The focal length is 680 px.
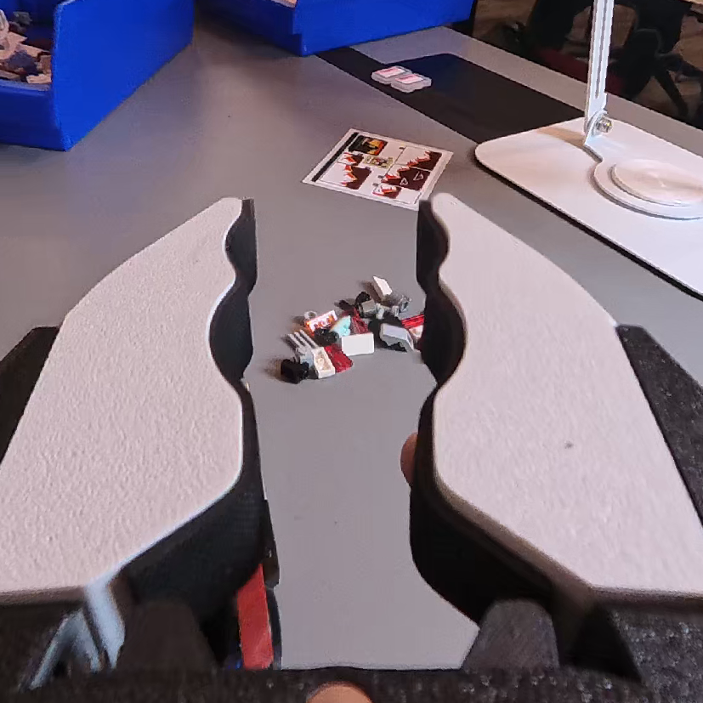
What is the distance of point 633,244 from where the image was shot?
1.373 ft

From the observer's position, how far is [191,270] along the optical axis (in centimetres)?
10.3

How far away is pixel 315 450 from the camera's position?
0.951 feet

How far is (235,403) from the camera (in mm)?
83

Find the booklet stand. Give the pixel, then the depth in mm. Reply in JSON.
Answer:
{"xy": [671, 210], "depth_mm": 448}

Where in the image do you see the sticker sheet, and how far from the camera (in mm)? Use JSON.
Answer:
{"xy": [378, 167], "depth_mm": 476}

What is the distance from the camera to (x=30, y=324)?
1.082 ft

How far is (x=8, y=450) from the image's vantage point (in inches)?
3.06

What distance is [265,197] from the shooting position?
0.434 metres

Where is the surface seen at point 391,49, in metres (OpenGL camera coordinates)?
(0.041, 0.323, -0.675)

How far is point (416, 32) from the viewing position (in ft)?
2.390

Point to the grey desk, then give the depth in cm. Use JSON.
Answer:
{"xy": [53, 228], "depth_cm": 39.1}
